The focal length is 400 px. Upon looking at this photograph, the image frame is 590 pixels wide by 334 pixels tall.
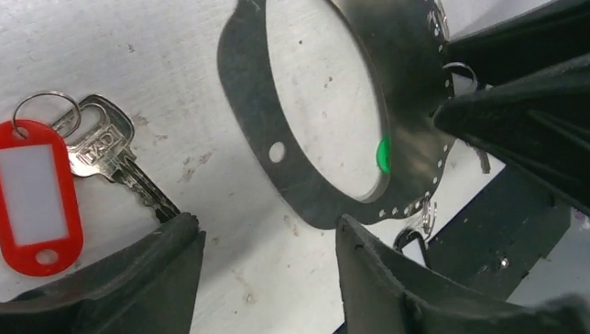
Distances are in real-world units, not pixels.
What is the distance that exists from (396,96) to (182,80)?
116 mm

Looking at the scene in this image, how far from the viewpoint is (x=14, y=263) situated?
114 mm

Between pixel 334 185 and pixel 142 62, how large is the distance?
105mm

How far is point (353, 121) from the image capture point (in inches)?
7.60

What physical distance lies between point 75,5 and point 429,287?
4.74 inches

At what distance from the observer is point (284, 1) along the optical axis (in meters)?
0.156

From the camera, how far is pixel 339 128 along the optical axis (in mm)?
188

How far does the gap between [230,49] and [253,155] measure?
4.2 centimetres

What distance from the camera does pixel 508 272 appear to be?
0.344 metres

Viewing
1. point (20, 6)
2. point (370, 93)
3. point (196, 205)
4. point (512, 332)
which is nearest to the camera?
point (512, 332)

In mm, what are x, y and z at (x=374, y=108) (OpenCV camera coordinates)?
(39, -29, 200)

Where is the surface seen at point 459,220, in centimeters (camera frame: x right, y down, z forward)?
(11.3, 3.7, 27.7)

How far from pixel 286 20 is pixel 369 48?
4.9 centimetres

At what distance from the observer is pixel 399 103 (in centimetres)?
21.1

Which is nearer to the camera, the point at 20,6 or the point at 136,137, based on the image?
the point at 20,6

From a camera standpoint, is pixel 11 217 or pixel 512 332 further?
pixel 11 217

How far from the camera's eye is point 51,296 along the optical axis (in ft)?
0.223

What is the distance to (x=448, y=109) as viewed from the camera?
178 millimetres

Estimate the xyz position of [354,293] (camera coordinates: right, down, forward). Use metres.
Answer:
(0.015, 0.032, 0.101)

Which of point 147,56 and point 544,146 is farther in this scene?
point 544,146

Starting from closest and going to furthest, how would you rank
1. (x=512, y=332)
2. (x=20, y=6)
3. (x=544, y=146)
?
(x=512, y=332) → (x=20, y=6) → (x=544, y=146)

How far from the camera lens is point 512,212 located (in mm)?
324

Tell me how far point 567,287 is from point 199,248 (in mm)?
488
